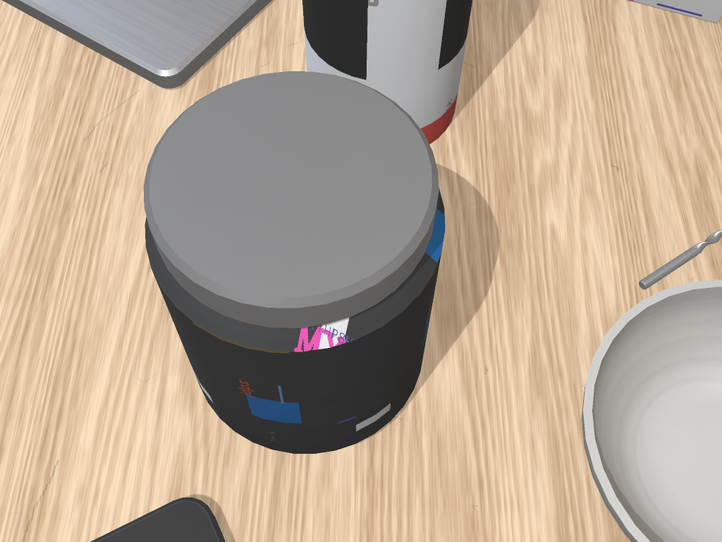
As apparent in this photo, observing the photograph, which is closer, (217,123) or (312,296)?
(312,296)

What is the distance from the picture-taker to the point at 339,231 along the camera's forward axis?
0.21 metres

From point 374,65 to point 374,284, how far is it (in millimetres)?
141

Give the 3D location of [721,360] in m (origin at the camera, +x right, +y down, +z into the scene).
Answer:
(0.136, 0.034, 0.308)

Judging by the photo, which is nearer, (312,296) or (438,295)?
(312,296)

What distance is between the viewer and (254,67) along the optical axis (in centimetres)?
39.5

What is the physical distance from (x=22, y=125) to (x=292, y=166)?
208 mm

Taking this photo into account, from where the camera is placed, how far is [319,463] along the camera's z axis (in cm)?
29.4

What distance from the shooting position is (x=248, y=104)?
23.5cm

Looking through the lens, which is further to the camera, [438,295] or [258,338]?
[438,295]

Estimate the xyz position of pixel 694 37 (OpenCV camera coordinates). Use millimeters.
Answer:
(168, -117, 408)

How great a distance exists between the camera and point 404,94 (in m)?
0.33

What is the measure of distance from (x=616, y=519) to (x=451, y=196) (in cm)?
15.5

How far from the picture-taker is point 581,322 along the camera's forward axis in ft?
1.06

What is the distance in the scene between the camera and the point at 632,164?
36.6 centimetres

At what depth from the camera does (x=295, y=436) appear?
0.900 feet

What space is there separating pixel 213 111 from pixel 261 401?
0.09m
